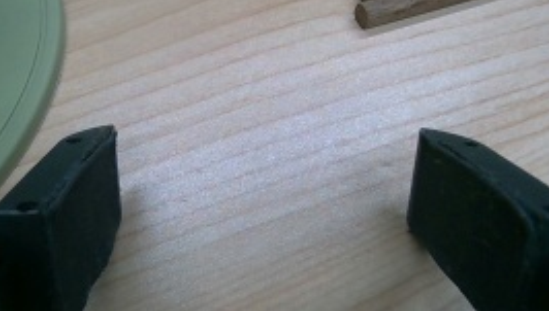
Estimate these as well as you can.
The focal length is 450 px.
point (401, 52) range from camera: 13.4 centimeters
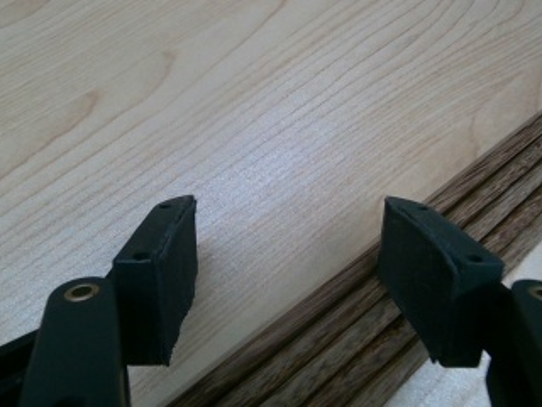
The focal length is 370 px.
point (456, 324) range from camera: 6.9 centimeters
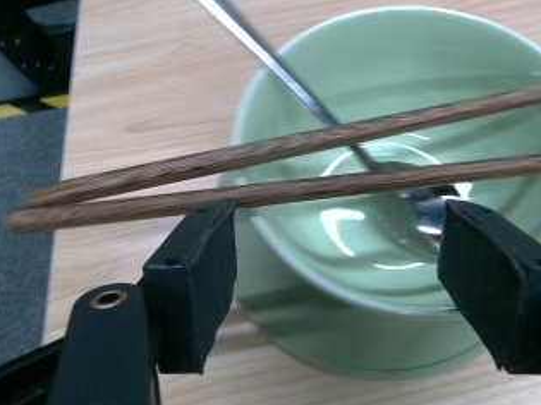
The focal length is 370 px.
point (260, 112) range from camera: 14.1 centimeters
